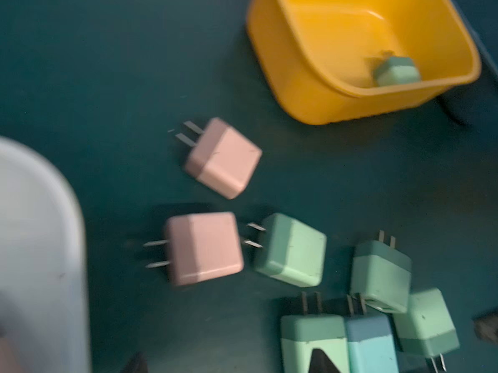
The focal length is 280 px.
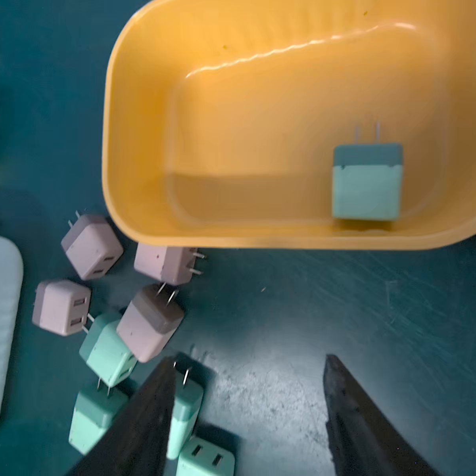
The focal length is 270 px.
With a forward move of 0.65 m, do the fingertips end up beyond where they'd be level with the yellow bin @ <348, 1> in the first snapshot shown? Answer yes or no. Yes
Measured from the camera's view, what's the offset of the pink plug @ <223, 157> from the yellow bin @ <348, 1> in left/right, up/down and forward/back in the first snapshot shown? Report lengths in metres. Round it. 0.15 m left / 0.19 m down / 0.14 m back
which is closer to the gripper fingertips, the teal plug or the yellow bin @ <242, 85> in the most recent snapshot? The teal plug
